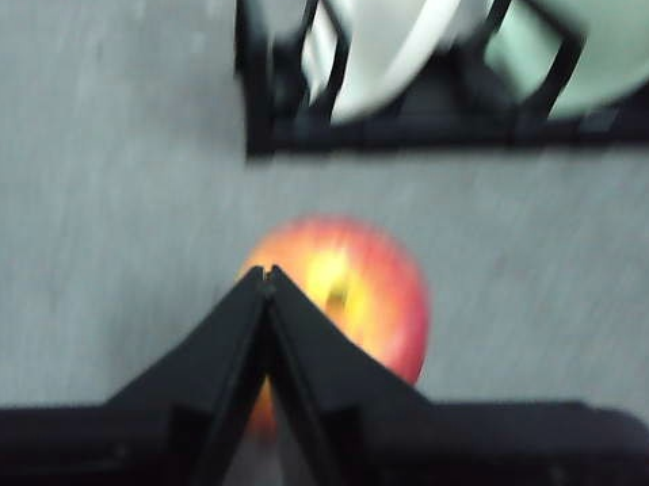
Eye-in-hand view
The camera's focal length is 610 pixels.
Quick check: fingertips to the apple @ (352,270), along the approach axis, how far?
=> 8.0 cm
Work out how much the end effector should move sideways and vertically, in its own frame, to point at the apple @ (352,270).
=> 2.9 cm right, then 3.8 cm down
